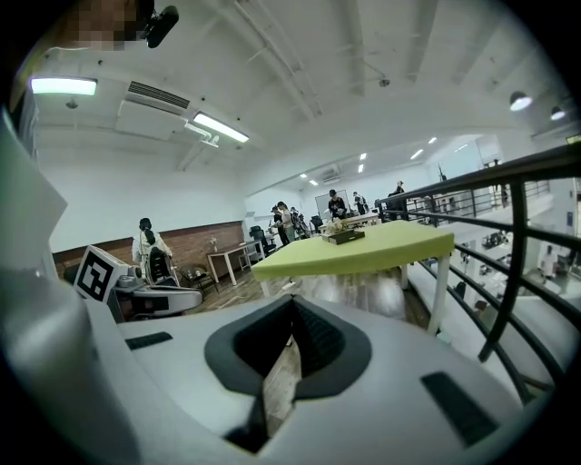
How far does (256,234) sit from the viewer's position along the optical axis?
4.036m

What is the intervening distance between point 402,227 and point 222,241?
369.5 cm

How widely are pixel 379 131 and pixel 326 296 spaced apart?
340.6 cm

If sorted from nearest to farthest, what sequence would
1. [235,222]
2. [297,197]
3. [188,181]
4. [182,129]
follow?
[182,129], [188,181], [235,222], [297,197]

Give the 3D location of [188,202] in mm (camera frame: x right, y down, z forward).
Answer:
(-2318, -641, 2626)

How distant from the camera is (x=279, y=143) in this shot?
3272 millimetres

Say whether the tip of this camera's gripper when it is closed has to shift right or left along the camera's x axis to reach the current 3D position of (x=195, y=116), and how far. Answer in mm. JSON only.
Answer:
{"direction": "left", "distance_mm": 1451}

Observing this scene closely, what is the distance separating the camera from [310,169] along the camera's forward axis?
10.275 ft

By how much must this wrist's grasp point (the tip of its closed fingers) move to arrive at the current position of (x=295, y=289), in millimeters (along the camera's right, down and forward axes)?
(63, 812, 1820)

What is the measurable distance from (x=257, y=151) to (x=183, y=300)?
4255 mm

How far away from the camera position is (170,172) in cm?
227.5

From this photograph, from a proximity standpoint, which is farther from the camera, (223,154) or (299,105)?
(223,154)

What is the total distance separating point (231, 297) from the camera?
2105 millimetres

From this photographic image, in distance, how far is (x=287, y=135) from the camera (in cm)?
314.2

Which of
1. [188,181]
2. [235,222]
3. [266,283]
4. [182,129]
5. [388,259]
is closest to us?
[388,259]

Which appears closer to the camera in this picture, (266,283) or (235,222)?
(266,283)

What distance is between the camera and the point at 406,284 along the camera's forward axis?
1.143 meters

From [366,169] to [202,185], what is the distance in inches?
228.70

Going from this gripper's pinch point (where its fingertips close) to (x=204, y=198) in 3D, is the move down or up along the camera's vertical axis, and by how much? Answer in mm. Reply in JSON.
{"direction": "up", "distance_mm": 840}

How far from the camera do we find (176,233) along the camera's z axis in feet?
7.846

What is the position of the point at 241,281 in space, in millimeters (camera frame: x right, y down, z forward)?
(-1084, 1102, 2739)

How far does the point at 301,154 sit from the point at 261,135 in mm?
1144

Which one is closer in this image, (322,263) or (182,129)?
(322,263)

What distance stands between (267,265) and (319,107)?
3.471m

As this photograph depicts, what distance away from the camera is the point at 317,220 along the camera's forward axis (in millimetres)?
5212

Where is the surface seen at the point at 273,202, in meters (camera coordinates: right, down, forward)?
(-0.713, -1.132, 5.346)

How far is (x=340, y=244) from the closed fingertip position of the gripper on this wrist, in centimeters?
85.0
